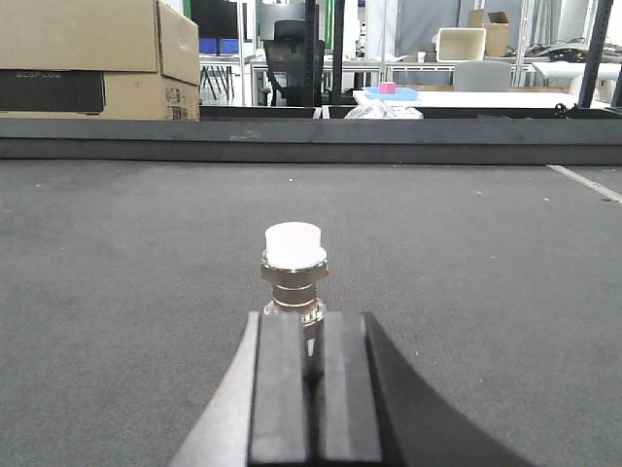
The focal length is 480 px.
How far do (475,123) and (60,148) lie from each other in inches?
30.95

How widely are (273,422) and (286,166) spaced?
84.0cm

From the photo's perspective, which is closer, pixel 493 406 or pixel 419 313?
pixel 493 406

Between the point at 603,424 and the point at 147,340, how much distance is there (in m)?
0.332

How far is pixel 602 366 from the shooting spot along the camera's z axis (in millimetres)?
364

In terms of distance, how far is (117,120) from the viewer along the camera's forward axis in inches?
36.23

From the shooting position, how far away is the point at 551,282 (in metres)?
0.490

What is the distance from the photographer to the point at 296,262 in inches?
10.94

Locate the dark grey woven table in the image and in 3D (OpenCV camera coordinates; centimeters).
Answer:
[117,292], at (-18.6, 7.2, 46.6)

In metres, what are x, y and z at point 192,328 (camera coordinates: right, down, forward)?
(-0.100, 0.094, 0.413)

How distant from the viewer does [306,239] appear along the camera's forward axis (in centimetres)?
28.8

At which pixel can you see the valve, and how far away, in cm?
[294,264], 27.8 cm

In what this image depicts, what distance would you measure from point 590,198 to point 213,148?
0.649 metres

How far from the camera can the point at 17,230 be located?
2.002ft

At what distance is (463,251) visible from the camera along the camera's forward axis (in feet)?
1.838

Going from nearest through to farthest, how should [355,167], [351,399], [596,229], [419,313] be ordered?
1. [351,399]
2. [419,313]
3. [596,229]
4. [355,167]

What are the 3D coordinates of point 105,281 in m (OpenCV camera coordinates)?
(-0.206, 0.064, 0.487)

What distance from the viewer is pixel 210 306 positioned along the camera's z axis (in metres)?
0.445

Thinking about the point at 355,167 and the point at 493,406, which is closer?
the point at 493,406
